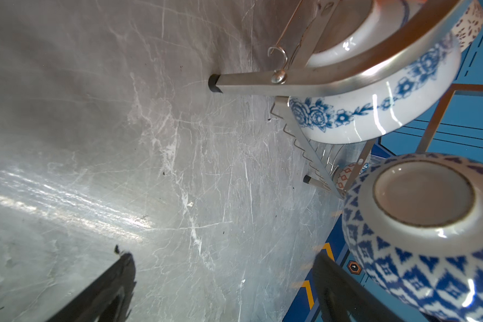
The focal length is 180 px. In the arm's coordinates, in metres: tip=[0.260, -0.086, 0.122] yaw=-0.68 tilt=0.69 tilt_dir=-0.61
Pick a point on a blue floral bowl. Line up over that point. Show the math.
Blue floral bowl: at (367, 111)
Spot straight below the gripper: (146, 176)
Offset right in the picture ≈ 0.114 m
Offset up in the picture ≈ 0.063 m
Picture right, in the arm's axes = (cos(yaw), sin(yaw)) = (cos(-0.68), sin(-0.68)) = (0.778, -0.629)
Picture up, in the arm's axes = (-sin(yaw), cos(yaw)) = (0.629, 0.778)
Move = offset right * picture right + offset up * picture up = 0.114 * (0.778, -0.629) + 0.063 * (0.629, 0.778) = (0.128, -0.023) m
Target = tip + move = (0.260, -0.086) + (0.128, -0.023) = (0.388, -0.109) m
Length of the move = sqrt(0.128^2 + (-0.023)^2) = 0.130 m
Lined up to begin with (within 0.02 m)? 0.130 >= 0.02, so no
